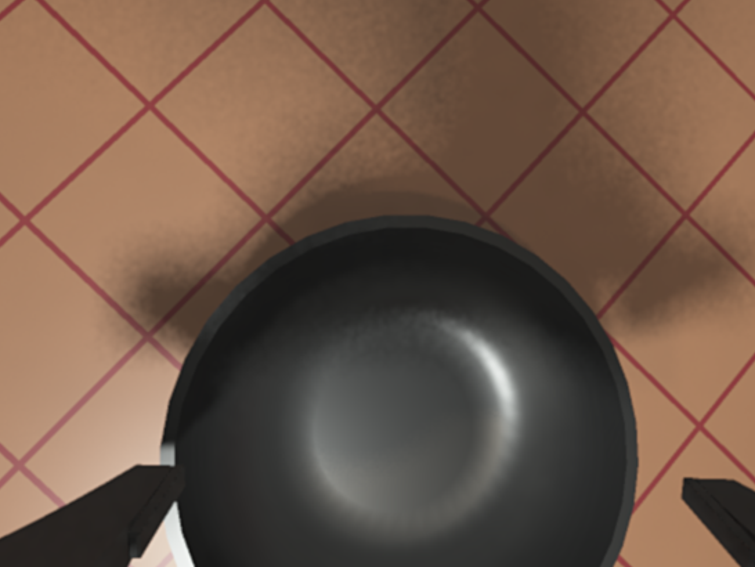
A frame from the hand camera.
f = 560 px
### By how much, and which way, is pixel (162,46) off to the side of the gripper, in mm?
Left: 70 mm

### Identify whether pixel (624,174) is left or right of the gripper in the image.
Right

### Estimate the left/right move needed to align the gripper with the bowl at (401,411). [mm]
Left: 4 mm

